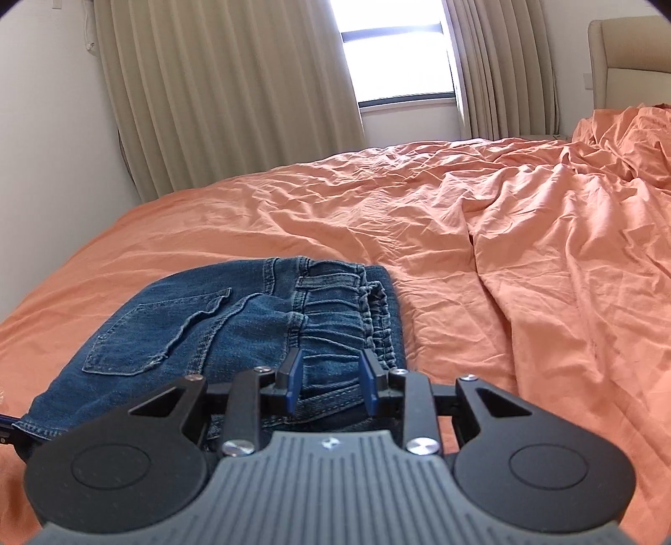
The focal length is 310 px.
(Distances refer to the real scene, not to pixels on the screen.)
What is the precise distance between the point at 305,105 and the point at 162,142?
0.870 m

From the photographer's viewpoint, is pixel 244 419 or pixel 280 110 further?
pixel 280 110

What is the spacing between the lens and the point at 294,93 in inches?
53.58

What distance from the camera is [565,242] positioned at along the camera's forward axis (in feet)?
0.971

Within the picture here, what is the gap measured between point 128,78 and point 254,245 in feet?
5.859

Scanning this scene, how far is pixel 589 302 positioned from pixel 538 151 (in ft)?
2.106

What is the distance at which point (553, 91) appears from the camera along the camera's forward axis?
3.978 feet

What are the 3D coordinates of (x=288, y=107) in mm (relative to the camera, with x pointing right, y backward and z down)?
(-213, -1403, -870)

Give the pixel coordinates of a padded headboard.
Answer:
[629, 63]

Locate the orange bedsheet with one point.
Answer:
(503, 252)

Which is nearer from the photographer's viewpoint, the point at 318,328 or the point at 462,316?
the point at 318,328

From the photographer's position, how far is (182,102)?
1.390 metres

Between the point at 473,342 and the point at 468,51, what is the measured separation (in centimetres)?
164.8

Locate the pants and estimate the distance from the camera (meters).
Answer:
(252, 319), 0.226 meters

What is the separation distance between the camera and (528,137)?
1.318 m

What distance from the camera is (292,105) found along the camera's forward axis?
4.575 feet

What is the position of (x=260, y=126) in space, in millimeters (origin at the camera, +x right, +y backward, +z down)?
(-363, -1452, -791)

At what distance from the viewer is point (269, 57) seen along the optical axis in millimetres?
1260

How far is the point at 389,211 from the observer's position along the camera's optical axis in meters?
0.472

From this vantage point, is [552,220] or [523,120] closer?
[552,220]
